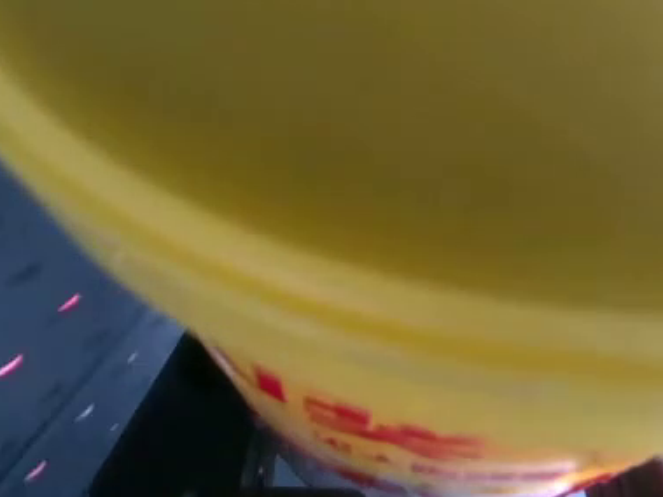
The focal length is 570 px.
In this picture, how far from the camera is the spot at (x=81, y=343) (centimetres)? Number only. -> 22.4
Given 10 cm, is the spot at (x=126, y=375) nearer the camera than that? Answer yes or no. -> No.
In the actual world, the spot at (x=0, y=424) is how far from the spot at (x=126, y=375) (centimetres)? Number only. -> 5.7
